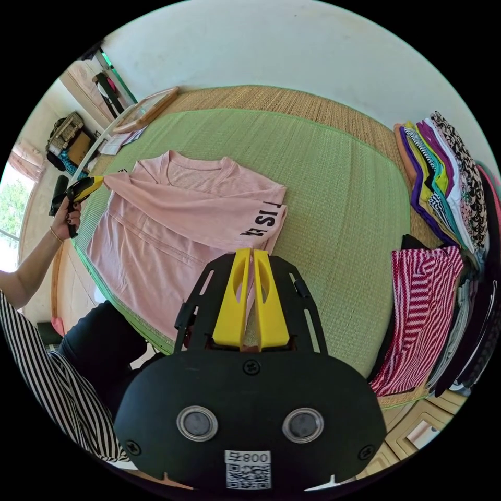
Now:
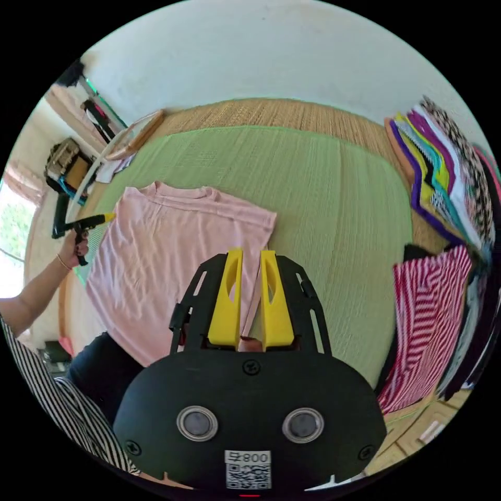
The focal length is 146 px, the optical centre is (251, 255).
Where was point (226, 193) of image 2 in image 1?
[244, 167]
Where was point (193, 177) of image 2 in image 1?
[209, 151]
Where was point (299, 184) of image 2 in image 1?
[313, 170]
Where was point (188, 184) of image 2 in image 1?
[204, 158]
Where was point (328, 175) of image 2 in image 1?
[339, 166]
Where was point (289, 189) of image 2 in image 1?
[303, 173]
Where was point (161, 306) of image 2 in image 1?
[168, 273]
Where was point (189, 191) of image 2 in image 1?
[206, 163]
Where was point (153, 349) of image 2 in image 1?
[154, 319]
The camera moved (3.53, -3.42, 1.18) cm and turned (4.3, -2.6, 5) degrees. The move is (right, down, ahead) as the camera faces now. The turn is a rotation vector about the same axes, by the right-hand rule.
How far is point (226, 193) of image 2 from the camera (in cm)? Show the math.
Match in image 1: (244, 167)
Lens distortion: too large to triangulate
Estimated depth ≈ 31.2 cm
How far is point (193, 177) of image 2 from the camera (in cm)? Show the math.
Match in image 1: (209, 151)
Lens distortion: too large to triangulate
Estimated depth ≈ 34.4 cm
